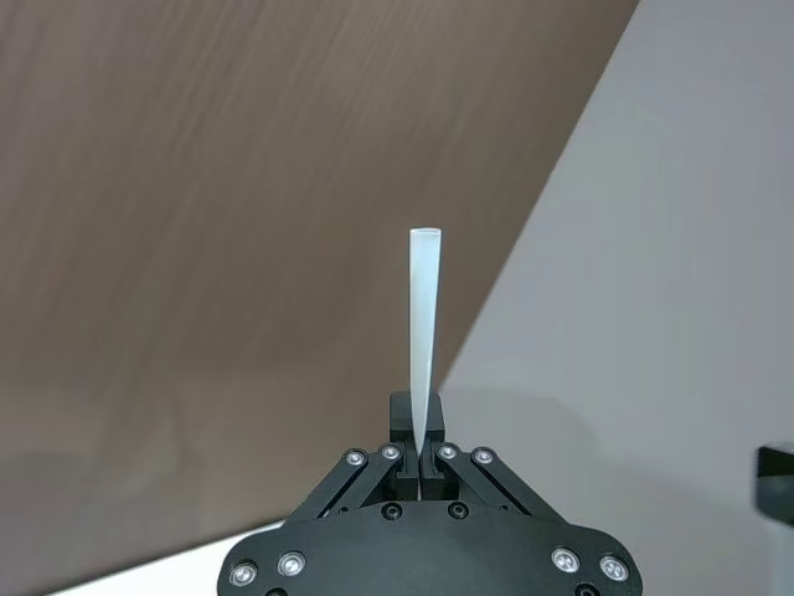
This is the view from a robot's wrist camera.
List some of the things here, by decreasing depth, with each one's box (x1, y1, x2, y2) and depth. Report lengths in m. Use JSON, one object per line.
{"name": "black plastic part", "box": [756, 443, 794, 526], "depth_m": 0.264}
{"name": "black plastic part", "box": [217, 392, 643, 596], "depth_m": 0.091}

